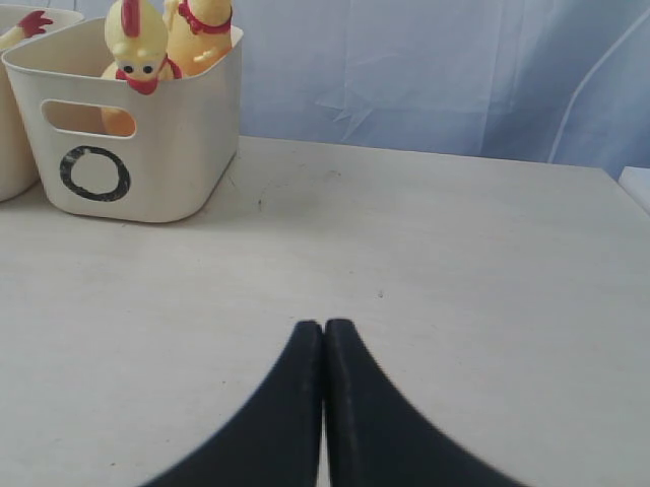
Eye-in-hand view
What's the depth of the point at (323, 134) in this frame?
81.8 centimetres

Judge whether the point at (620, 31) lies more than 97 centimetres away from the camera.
Nope

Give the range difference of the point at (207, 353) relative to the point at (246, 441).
28.6 centimetres

